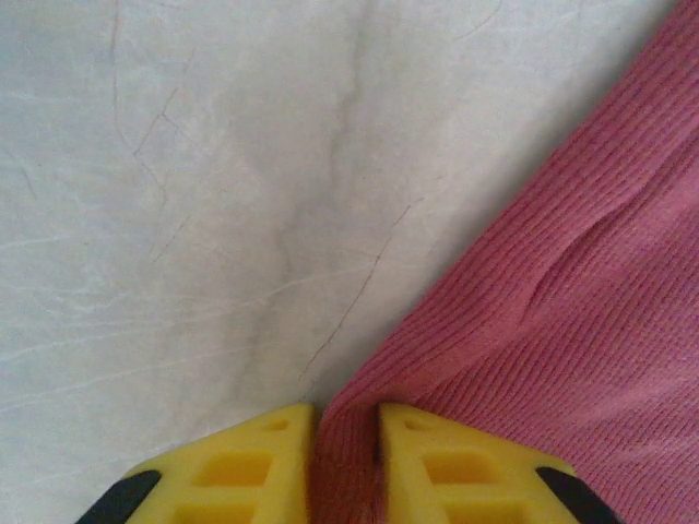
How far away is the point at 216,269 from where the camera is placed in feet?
0.27

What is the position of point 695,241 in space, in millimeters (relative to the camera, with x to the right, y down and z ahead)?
(64, -4, 77)

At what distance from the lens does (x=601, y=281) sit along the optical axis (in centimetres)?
7.9

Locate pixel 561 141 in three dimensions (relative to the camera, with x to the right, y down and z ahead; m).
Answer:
(0.037, -0.021, 0.072)

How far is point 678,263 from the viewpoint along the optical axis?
3.07 inches

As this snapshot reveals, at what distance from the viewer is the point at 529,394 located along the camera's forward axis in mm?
86

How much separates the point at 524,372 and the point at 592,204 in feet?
0.11

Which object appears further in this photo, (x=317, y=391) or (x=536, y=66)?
(x=317, y=391)

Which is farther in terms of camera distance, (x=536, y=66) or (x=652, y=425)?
(x=652, y=425)

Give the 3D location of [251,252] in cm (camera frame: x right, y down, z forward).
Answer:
(-1.7, -0.2, 8.0)

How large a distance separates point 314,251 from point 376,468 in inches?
1.84

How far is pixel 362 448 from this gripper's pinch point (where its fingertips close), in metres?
0.009

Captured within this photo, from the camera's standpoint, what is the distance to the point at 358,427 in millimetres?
84

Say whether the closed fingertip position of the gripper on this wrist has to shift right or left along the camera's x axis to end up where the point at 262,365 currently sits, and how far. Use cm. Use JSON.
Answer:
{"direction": "left", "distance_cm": 1.7}

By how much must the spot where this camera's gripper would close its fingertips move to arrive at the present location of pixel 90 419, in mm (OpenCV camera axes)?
(-57, -1, 1)

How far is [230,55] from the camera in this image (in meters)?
0.07

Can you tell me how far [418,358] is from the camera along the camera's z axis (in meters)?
0.08

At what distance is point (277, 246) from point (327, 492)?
0.05m

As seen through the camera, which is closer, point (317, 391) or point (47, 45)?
point (47, 45)

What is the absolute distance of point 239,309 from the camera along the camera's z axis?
8.4 centimetres

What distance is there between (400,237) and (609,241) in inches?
1.45

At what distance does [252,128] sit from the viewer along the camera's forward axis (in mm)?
72

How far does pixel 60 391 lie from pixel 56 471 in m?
0.02

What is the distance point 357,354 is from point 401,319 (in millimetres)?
12
